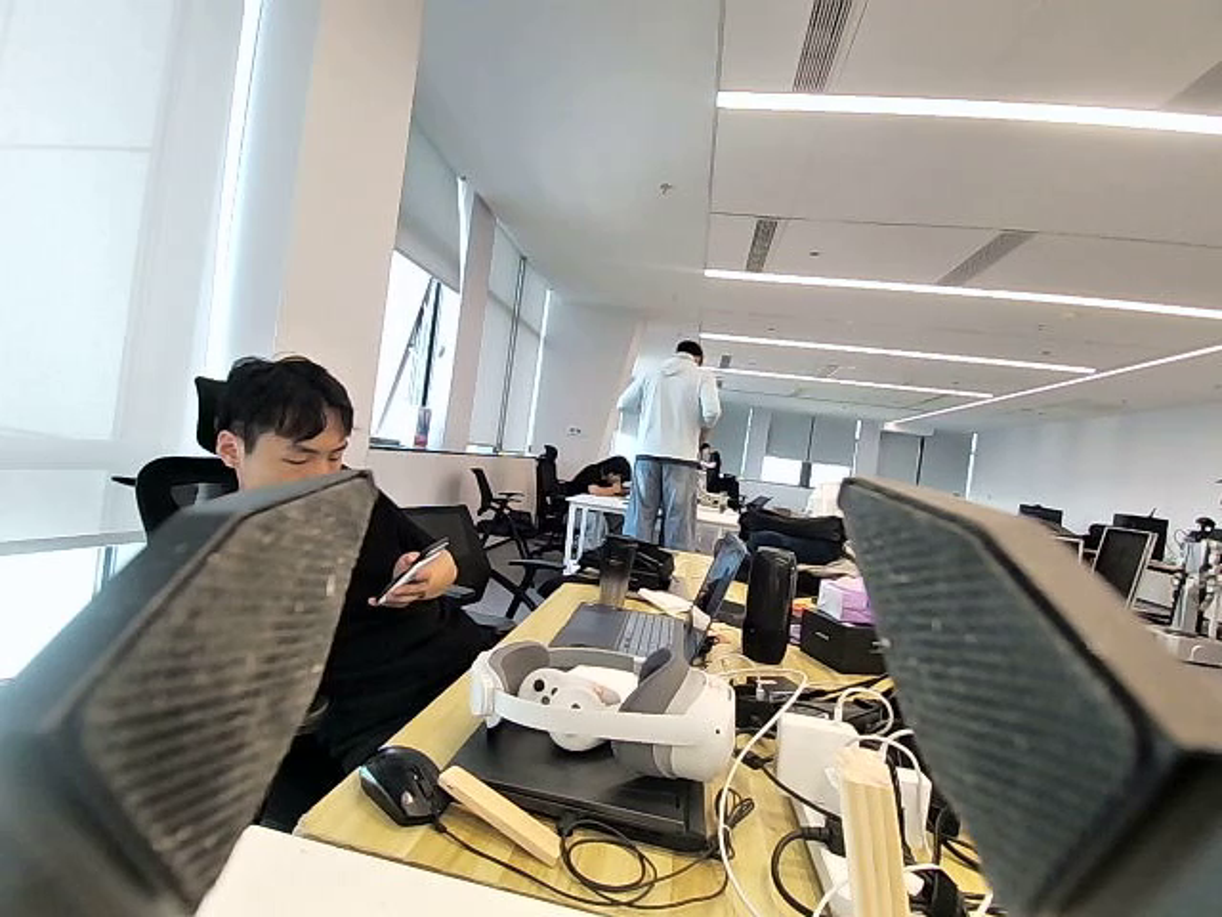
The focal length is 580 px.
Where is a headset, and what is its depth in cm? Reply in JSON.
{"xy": [669, 726], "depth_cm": 57.5}
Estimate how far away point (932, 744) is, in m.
0.072
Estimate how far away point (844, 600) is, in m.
1.215
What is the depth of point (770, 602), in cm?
116.2
